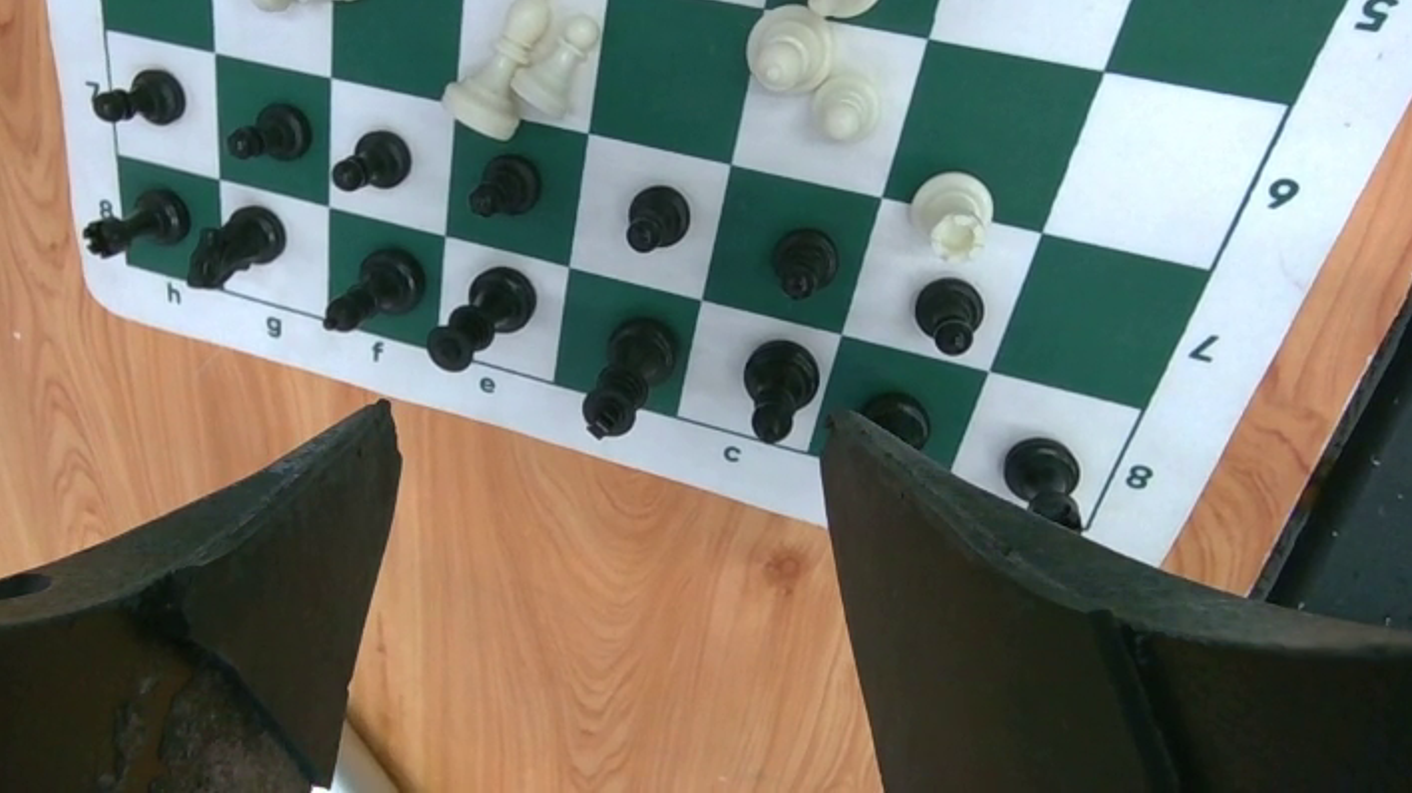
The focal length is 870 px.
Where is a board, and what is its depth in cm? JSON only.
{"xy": [1163, 80], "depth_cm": 18.0}
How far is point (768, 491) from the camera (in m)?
0.246
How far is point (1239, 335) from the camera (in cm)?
19.5
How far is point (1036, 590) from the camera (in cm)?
7.6
